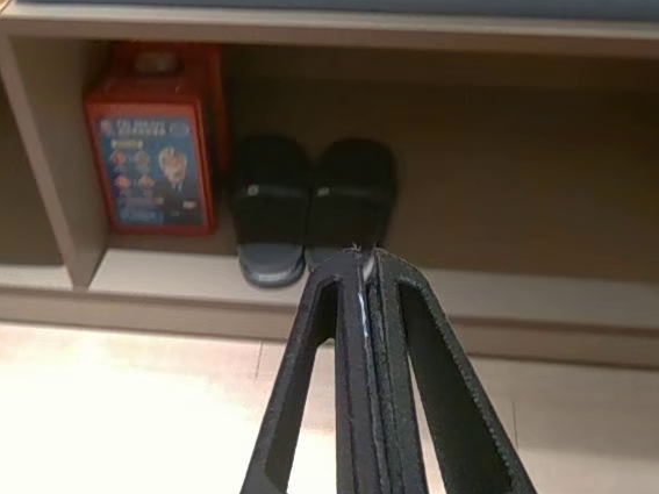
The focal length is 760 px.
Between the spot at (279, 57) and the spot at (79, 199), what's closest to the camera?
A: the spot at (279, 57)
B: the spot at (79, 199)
B: the spot at (79, 199)
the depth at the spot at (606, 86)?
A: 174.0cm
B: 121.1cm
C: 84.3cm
B: 121.1cm
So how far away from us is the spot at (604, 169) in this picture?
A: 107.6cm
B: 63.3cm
A: 107.6cm
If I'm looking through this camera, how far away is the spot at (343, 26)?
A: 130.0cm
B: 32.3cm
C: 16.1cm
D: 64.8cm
D: 64.8cm
